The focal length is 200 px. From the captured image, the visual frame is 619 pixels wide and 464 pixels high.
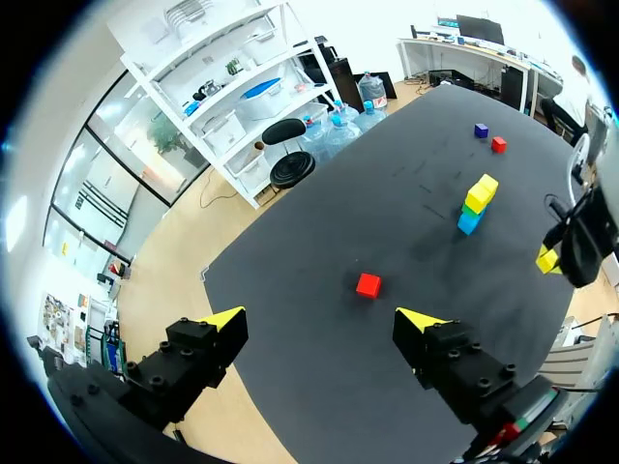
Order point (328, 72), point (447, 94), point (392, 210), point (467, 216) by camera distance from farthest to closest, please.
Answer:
1. point (328, 72)
2. point (447, 94)
3. point (392, 210)
4. point (467, 216)

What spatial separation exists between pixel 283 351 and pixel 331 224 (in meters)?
0.266

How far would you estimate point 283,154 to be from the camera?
160.9 centimetres

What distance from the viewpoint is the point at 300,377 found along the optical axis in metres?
0.287

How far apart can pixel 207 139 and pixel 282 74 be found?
39.25 inches

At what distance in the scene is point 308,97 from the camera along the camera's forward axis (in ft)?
4.384

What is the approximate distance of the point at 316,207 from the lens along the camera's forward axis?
0.456 m

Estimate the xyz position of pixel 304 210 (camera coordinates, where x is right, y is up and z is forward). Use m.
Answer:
(-0.035, 0.060, 0.467)

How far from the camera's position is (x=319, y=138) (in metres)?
1.331

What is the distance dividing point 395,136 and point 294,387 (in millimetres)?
625

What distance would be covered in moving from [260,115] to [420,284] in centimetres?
155.4

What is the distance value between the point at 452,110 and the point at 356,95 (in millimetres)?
1581

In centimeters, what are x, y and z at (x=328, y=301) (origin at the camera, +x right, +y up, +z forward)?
(1.6, -11.3, 34.2)

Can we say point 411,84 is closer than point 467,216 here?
No

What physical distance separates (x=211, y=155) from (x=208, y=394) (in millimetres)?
1805

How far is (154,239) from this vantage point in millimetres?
2461

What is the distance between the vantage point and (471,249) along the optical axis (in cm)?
28.3

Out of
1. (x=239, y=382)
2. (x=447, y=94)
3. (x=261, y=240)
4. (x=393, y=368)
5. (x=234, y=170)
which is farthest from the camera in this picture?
(x=234, y=170)

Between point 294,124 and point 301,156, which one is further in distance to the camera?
point 301,156

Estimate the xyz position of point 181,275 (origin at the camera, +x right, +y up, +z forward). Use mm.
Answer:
(-1436, -404, 1746)

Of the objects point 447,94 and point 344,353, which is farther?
point 447,94

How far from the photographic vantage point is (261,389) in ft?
0.961

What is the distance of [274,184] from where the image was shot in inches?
48.24
